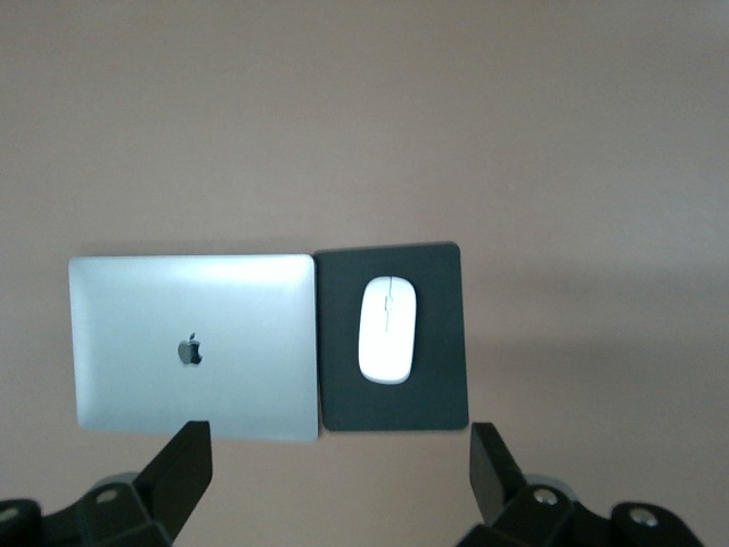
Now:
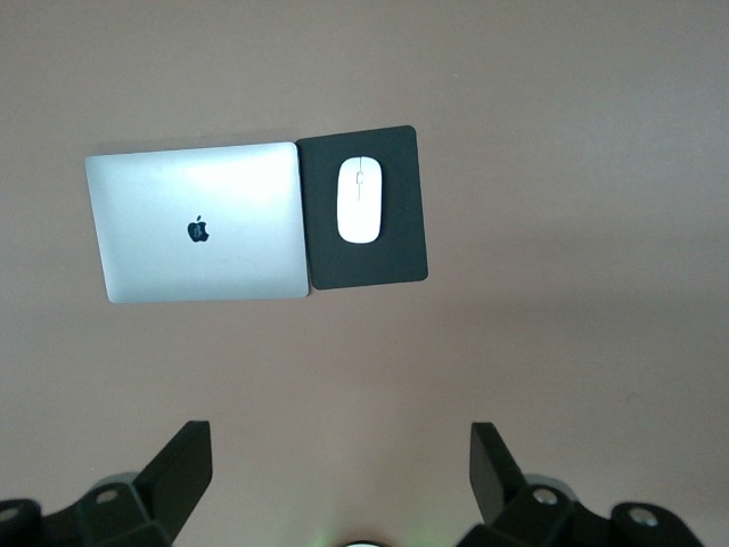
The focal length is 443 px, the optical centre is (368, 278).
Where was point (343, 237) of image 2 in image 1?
[364, 373]
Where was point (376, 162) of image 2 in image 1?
[409, 285]
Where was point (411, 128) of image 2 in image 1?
[455, 245]
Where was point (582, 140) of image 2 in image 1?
[671, 271]
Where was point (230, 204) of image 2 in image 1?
[230, 324]
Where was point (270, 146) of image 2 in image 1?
[283, 258]
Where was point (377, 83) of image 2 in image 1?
[415, 191]
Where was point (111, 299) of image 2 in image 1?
[80, 423]
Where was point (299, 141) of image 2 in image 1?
[317, 254]
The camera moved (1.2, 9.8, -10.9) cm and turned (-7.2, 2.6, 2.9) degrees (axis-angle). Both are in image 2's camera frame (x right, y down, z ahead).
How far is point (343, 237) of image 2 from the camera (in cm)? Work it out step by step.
Match in image 1: (364, 373)
Lens distortion: small
With the camera's turn undone = (364, 373) rotated by (7.2, -2.6, -2.9) degrees = (347, 317)
Parallax in y = 317 - 237 = 80 px
Pixels from centre = 317 - 278 = 39 px
Depth = (focal length * move down - pixels from centre * move ahead) / parallax = (443 * 9.8 - 39 * (-10.9)) / 80 = (4341.4 - (-425.1)) / 80 = 4766.5 / 80 = 59.6 cm
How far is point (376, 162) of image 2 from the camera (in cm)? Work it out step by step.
Match in image 1: (409, 285)
Lens distortion: small
With the camera's turn undone = (409, 285) rotated by (7.2, -2.6, -2.9) degrees = (388, 228)
Parallax in y = 228 - 162 = 66 px
Pixels from centre = 228 - 278 = -50 px
Depth = (focal length * move down - pixels from centre * move ahead) / parallax = (443 * 9.8 - (-50) * (-10.9)) / 66 = (4341.4 - 545) / 66 = 3796.4 / 66 = 57.5 cm
